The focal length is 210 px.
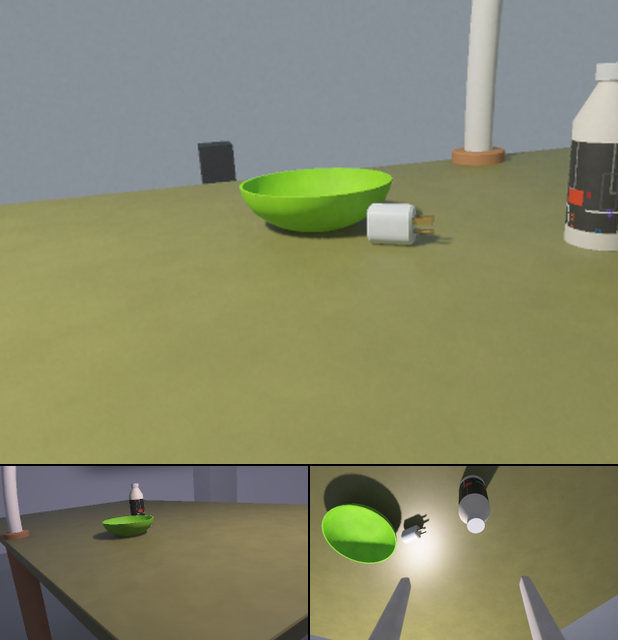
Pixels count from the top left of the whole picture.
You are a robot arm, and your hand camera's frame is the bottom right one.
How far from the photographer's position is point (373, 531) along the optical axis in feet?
1.78

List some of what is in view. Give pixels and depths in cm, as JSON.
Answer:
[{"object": "charger", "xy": [412, 534], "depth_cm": 51.2}, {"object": "bowl", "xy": [359, 533], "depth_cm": 54.6}, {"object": "bottle", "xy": [473, 503], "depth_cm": 37.2}]

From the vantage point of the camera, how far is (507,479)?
1.527 feet

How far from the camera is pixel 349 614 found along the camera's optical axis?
780 mm

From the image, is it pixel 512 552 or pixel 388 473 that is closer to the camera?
pixel 388 473

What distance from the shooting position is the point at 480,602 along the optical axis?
74.2 centimetres

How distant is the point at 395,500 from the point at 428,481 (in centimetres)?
9.2

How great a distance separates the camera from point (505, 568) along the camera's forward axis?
63.8cm

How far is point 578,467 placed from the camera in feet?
1.48

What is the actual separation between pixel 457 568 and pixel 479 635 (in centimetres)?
39.3

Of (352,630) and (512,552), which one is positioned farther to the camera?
(352,630)

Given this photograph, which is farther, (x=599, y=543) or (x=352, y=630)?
(x=352, y=630)

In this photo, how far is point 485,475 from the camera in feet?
1.50

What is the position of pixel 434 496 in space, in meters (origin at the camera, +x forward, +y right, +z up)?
(0.489, -0.067, 0.128)

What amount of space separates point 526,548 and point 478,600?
25.9 centimetres

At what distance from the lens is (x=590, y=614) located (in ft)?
7.66

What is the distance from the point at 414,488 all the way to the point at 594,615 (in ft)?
8.40

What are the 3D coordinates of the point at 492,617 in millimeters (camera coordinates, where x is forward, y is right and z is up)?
(801, 108, -240)
